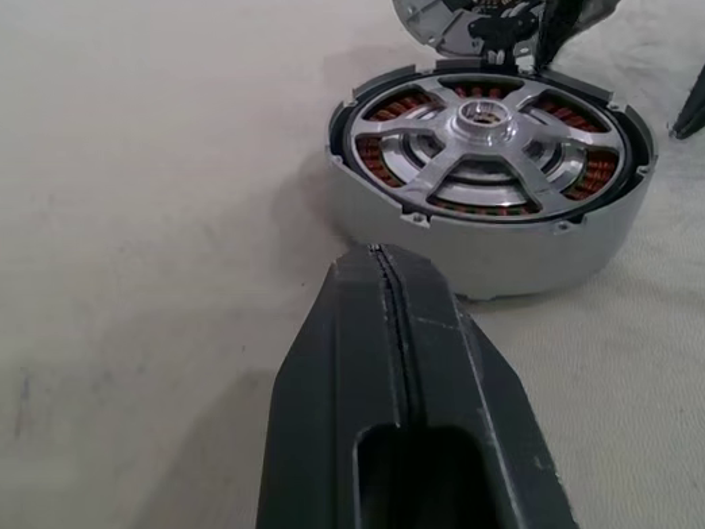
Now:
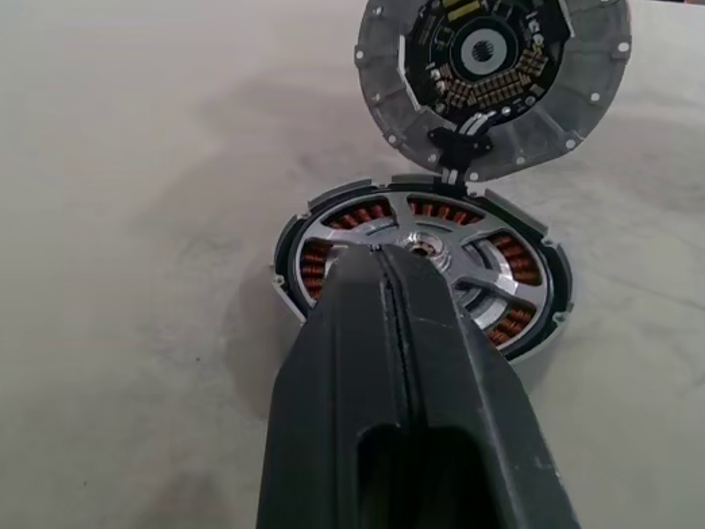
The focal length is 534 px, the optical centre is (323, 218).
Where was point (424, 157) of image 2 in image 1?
moved
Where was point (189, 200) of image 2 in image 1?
hidden
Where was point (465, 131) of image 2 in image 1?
moved
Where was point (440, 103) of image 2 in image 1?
moved
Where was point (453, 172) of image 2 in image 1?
moved
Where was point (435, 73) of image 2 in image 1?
moved
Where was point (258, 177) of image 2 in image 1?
hidden
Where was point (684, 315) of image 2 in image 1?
out of view
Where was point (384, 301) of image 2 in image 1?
on the gripper
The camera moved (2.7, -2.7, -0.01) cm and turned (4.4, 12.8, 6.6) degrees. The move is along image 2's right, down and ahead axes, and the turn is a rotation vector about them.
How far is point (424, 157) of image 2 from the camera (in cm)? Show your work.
In image 1: it moved, so can't triangulate
Depth by eye ~ 20.6 cm
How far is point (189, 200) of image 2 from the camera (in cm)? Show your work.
In image 1: hidden, so can't triangulate
Depth by eye ~ 24.7 cm
